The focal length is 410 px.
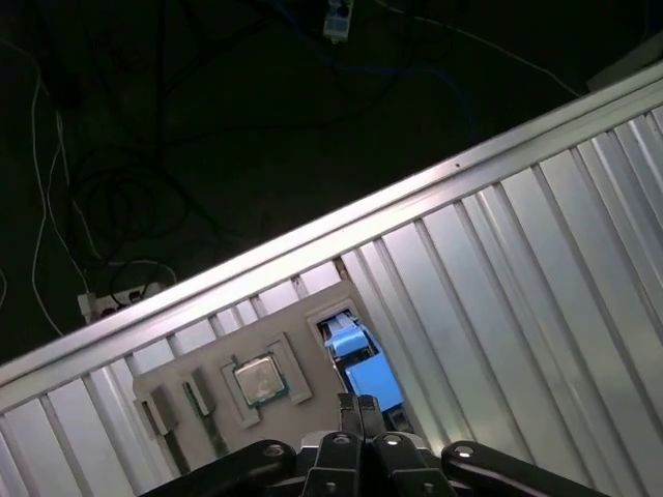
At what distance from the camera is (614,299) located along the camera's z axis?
0.367 metres

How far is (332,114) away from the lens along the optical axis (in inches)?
47.03

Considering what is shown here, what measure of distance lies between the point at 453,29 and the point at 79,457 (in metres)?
1.344

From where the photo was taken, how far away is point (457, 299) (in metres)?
0.364

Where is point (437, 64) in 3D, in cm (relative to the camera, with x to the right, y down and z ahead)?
(31.6, -56.3, 121.1)

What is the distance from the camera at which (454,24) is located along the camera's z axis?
1215mm

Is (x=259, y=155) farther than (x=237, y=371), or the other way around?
(x=259, y=155)

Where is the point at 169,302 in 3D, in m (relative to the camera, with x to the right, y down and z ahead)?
(-0.140, 0.042, 0.353)

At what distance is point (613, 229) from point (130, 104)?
1.239 metres

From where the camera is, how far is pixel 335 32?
1.192m

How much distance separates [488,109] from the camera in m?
1.216

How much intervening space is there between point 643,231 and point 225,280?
1.249 feet

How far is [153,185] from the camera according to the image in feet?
3.864

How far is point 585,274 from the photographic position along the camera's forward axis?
1.205ft

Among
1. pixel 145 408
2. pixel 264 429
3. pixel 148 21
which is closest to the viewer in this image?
pixel 145 408

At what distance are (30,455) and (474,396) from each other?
0.386 metres

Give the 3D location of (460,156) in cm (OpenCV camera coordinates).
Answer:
(11.5, -8.7, 36.5)

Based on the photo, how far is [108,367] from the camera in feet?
1.152

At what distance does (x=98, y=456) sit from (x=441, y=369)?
1.003 ft

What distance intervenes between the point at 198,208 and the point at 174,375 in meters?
0.902

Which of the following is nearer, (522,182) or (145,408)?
(145,408)

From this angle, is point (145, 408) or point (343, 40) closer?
point (145, 408)

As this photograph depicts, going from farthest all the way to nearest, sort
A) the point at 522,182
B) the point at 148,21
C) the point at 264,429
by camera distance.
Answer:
1. the point at 148,21
2. the point at 522,182
3. the point at 264,429
